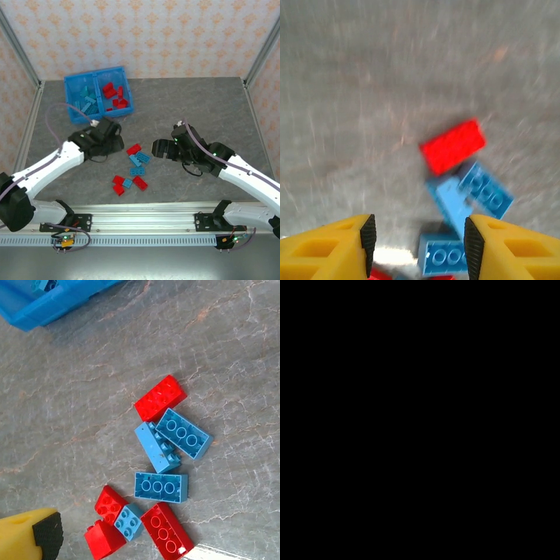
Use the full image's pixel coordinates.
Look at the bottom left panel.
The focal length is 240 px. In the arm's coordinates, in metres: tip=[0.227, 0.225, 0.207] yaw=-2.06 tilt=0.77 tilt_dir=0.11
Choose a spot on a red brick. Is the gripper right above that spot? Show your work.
Red brick: pixel (161, 398)
Going straight down, the gripper lands at: (257, 485)
Error right in the image ≈ -0.106 m
Error up in the image ≈ 0.104 m
Image right, in the arm's axes = (cos(yaw), sin(yaw)) = (cos(-2.06), sin(-2.06)) = (-0.470, -0.883)
Image up, in the arm's axes = (-sin(yaw), cos(yaw)) = (0.883, -0.470)
Move = error right × image right + error up × image up = -0.106 × (-0.470, -0.883) + 0.104 × (0.883, -0.470) = (0.142, 0.045) m
Target = tip + move = (0.227, 0.225) + (0.142, 0.045) = (0.369, 0.270) m
Length of the move = √(0.142² + 0.045²) = 0.149 m
Lined up (within 0.02 m)? 0.149 ≥ 0.02, so no
